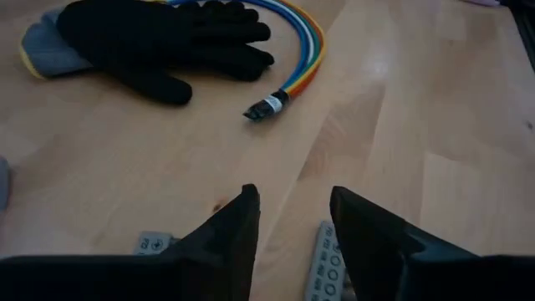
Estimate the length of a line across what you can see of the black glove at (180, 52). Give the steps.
Physical span ≈ 16.6 cm
Endpoints: (77, 51), (266, 53)
Apparent span = √((266 - 77)² + (53 - 51)²) = 189 px
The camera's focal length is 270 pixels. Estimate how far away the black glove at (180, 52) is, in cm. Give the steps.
Distance from the camera = focal length × physical span / apparent span = 270 × 16.6 / 189 = 23.7 cm
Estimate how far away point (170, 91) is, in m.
0.23
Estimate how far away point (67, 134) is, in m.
0.20
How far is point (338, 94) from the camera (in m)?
0.26
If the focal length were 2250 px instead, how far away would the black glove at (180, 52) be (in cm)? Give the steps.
Distance from the camera = focal length × physical span / apparent span = 2250 × 16.6 / 189 = 197.6 cm
